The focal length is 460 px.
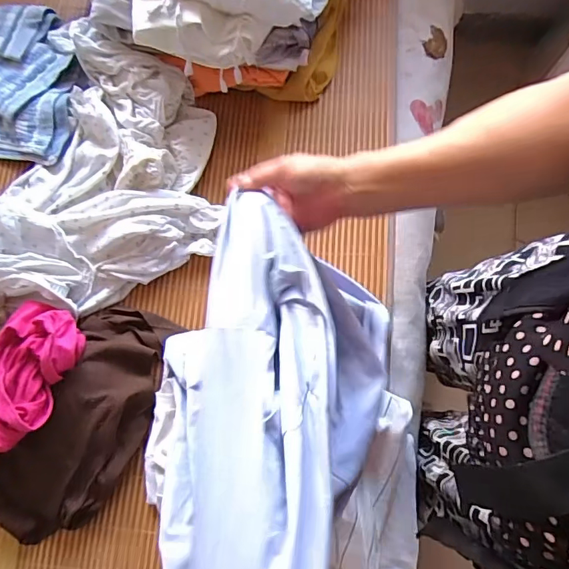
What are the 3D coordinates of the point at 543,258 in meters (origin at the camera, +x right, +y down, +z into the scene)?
(0.237, -0.023, 0.434)

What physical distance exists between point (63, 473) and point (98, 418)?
0.079m

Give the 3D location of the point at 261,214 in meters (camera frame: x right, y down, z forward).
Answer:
(-0.021, -0.063, 0.413)

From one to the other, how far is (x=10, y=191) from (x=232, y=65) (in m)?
0.370

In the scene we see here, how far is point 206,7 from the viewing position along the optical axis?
0.615 meters

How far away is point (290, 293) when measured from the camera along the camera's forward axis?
38.6cm

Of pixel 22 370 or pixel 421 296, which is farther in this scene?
pixel 421 296

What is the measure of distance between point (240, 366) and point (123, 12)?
1.888 ft

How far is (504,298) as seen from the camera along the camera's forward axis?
36.4 cm

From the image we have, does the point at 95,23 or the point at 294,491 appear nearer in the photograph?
the point at 294,491

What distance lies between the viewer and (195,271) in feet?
2.113

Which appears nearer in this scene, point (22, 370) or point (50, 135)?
point (22, 370)

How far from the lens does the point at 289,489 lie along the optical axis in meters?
0.309

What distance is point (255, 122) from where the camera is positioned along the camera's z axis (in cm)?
72.2

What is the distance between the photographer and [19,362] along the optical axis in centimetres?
52.9

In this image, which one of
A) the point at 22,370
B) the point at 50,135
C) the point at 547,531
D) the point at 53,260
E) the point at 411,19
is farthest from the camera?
the point at 411,19

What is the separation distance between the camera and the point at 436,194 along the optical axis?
1.227 feet

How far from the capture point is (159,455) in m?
0.562

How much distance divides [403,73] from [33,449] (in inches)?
29.47

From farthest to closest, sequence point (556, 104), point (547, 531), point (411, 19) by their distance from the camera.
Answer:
point (411, 19), point (556, 104), point (547, 531)

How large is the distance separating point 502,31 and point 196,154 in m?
1.024

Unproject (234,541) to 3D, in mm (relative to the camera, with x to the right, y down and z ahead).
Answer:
(-34, 174, 303)

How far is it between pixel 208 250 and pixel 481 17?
107.8cm
